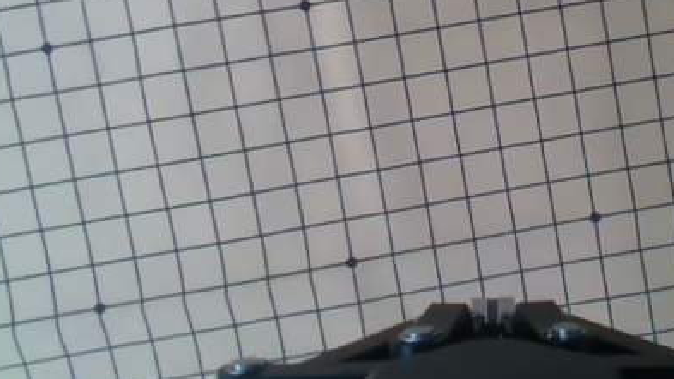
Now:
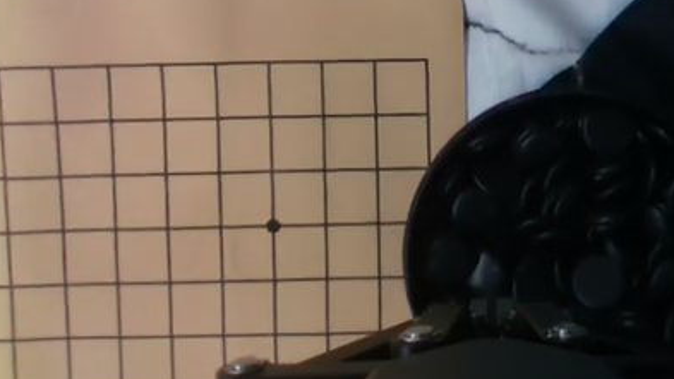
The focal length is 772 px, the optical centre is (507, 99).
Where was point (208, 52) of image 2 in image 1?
out of view
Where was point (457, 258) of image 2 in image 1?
out of view
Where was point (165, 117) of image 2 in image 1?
out of view
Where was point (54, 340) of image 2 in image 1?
[394, 80]
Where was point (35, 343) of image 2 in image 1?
[379, 85]
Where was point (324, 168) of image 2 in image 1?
out of view
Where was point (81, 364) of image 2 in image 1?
[419, 96]
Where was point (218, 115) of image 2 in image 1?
out of view
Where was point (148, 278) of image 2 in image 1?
[462, 19]
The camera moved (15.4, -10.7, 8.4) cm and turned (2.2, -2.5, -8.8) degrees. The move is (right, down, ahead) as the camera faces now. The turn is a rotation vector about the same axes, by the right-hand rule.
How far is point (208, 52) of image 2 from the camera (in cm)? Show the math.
In image 1: out of view, so can't triangulate
Depth ≈ 33.3 cm
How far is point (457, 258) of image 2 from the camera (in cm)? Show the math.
In image 1: out of view, so can't triangulate
Depth ≈ 30.1 cm
